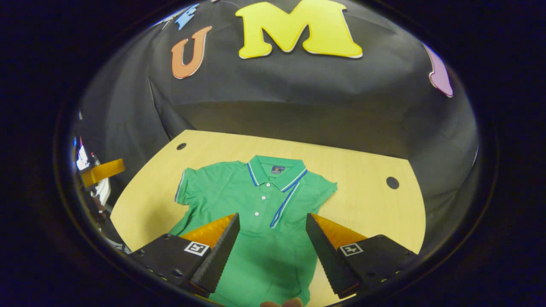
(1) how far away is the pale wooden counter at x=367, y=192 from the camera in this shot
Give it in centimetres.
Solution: 30.4 cm
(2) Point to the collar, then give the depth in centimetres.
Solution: x=277, y=169, 39.6 cm
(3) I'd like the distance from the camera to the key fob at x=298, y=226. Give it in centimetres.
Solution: no key fob visible
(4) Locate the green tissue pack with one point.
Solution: green tissue pack not visible
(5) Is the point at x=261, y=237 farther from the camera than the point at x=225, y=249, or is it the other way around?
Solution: the point at x=261, y=237
